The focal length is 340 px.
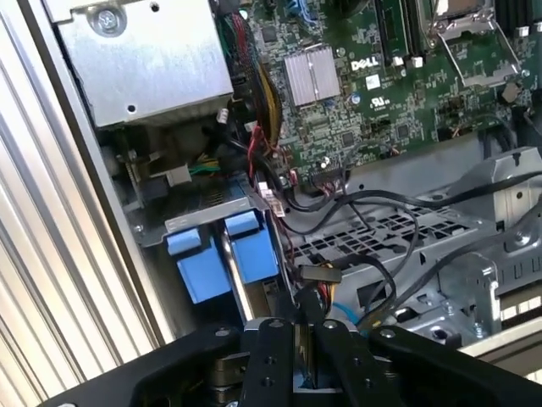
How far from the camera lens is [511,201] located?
0.896ft

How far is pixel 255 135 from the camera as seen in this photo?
205 millimetres

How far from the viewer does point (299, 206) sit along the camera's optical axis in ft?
1.053

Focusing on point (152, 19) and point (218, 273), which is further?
point (218, 273)

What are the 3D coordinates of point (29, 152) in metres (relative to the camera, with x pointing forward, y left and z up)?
(0.293, 0.215, 0.049)

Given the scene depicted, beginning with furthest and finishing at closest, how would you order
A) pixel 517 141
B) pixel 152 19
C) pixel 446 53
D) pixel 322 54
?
pixel 517 141 > pixel 446 53 > pixel 322 54 > pixel 152 19

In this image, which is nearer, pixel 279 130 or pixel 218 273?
pixel 218 273

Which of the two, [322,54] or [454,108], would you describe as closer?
[322,54]

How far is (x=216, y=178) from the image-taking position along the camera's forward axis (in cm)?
25.4

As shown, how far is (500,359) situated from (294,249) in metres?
0.172

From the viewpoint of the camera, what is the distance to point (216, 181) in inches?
10.06

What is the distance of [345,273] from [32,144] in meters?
0.291

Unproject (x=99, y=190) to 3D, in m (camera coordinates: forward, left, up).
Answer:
(0.147, 0.076, 0.008)

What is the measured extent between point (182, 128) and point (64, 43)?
0.518 feet

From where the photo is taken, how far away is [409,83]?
1.045ft

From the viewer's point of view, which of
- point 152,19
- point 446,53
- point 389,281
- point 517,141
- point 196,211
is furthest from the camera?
point 517,141

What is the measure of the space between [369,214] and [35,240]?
12.83 inches

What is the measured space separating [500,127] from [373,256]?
8.64 inches

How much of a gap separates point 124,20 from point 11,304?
0.311 metres

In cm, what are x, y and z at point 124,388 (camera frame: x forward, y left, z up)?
(8.0, 3.6, -4.4)

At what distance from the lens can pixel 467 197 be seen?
0.936 feet

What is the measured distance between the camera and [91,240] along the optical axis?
1.046 ft

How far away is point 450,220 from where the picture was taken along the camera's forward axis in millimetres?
298
